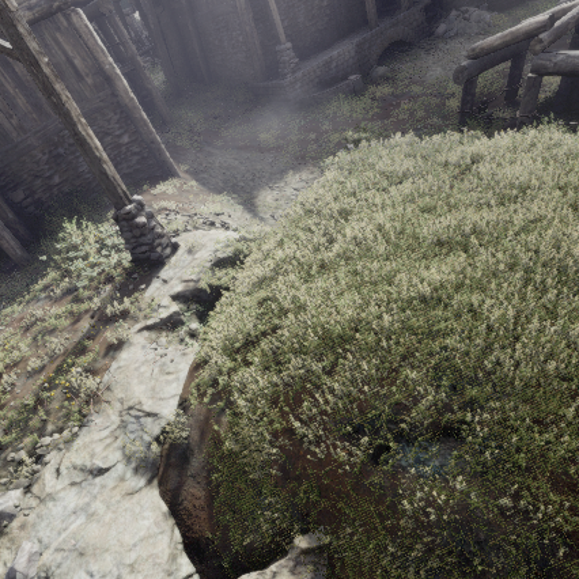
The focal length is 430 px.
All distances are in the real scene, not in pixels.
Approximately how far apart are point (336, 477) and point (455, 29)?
23848 millimetres

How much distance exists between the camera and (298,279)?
6.00 meters

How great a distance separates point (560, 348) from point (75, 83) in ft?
45.4

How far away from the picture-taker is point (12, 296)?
10.0 metres

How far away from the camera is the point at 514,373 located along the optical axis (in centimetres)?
404

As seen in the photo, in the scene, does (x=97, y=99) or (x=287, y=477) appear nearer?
(x=287, y=477)

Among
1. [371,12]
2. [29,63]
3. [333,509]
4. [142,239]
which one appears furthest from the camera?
[371,12]

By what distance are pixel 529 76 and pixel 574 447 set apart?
508 inches

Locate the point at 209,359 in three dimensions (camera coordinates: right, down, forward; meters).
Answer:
(-1.16, 1.03, 6.15)

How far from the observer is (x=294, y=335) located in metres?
5.28

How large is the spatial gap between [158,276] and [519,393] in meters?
6.76

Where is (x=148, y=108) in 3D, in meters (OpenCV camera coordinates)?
(-6.52, -8.22, 20.51)

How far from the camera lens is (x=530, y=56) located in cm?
1907

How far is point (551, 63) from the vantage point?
12.6 metres

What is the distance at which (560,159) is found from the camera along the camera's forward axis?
243 inches

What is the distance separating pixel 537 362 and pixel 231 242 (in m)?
6.19

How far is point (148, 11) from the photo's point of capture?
22.0 m

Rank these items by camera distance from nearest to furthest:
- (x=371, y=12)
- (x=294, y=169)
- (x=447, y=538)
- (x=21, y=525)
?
1. (x=447, y=538)
2. (x=21, y=525)
3. (x=294, y=169)
4. (x=371, y=12)

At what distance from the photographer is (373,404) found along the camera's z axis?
4.35m

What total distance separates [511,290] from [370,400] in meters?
1.84

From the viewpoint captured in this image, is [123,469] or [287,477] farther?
[123,469]

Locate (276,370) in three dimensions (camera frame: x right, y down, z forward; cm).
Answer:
(-17, 99, 516)

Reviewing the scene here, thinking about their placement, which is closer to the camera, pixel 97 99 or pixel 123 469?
pixel 123 469
